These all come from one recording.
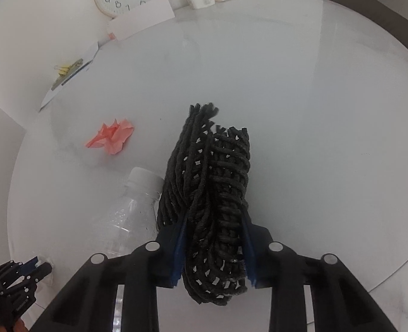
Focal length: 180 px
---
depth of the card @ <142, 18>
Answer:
15.3 inches.
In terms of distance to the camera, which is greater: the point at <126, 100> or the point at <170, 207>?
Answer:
The point at <126, 100>.
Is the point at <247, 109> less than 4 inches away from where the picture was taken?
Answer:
No.
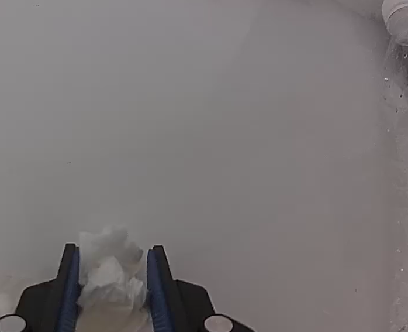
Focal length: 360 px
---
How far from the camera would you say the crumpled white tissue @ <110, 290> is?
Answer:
3.9 inches.
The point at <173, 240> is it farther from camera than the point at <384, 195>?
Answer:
No.
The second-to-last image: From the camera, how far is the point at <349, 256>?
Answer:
4.4 inches.
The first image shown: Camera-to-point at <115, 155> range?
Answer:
9.0 inches.
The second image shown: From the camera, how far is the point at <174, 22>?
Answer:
7.0 inches.
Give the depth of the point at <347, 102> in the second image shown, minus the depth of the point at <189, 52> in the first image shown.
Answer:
-3.8 inches.
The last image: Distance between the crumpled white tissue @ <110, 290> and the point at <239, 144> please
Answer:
3.5 inches.
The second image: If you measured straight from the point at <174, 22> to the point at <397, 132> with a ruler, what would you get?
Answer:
5.7 inches.
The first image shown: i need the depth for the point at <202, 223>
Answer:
4.2 inches.
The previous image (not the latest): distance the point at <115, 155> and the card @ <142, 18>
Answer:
17.7 inches.
